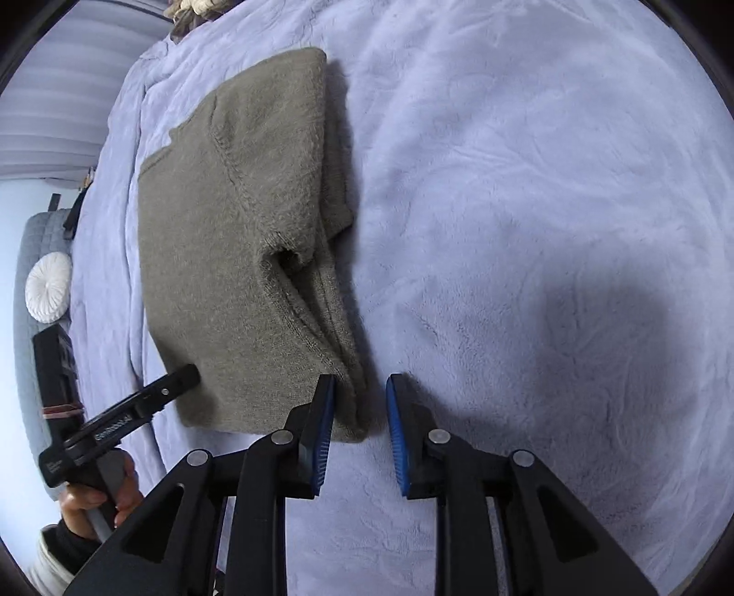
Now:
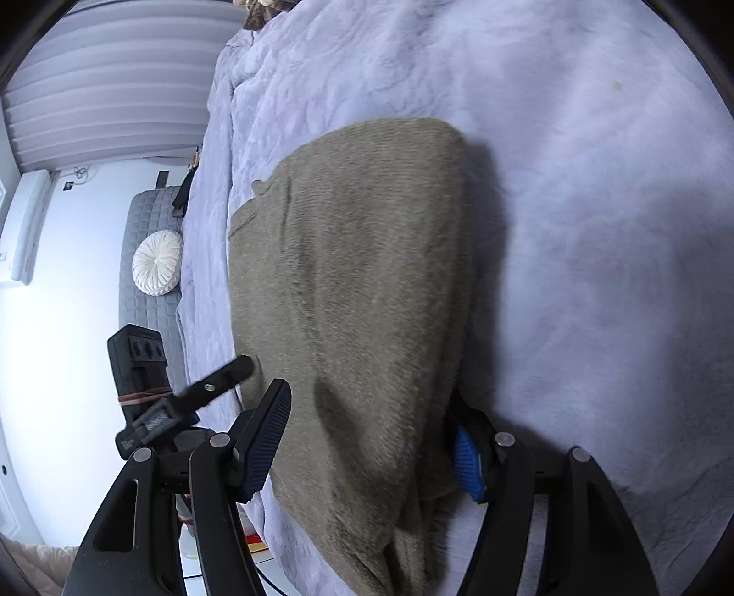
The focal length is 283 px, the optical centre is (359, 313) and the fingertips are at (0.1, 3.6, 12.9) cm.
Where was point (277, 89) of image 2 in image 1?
[204, 65]
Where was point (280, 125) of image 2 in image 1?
[202, 88]
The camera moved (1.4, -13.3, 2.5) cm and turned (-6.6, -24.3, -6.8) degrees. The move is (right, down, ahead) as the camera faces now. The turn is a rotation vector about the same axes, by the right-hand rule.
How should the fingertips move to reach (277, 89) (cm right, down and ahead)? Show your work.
Same point in image 1: (204, 65)
Lens distortion: too large to triangulate
Depth by eye: about 19.4 cm
Right of the camera: about -7.7 cm
Down from the camera: about -21.1 cm
From the fingertips = (right, down, depth) - fingertips = (-7.7, -21.1, 19.4) - (0.1, 3.6, 12.9) = (-7.8, -24.7, 6.5) cm
Between the fingers? no
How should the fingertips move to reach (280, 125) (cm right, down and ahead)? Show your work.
Same point in image 1: (202, 88)
Lens distortion: too large to triangulate
Depth by eye: about 19.7 cm
Right of the camera: about -6.8 cm
Down from the camera: about -16.2 cm
From the fingertips = (right, down, depth) - fingertips = (-6.8, -16.2, 19.7) - (0.1, 3.6, 12.9) = (-6.9, -19.8, 6.8) cm
Between the fingers? no
